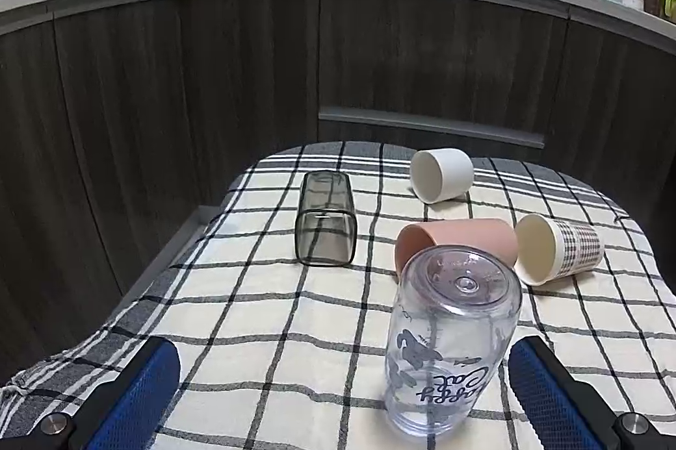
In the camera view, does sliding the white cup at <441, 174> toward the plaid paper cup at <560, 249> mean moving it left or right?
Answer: Right
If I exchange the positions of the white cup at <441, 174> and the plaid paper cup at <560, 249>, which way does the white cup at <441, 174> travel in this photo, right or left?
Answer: Right
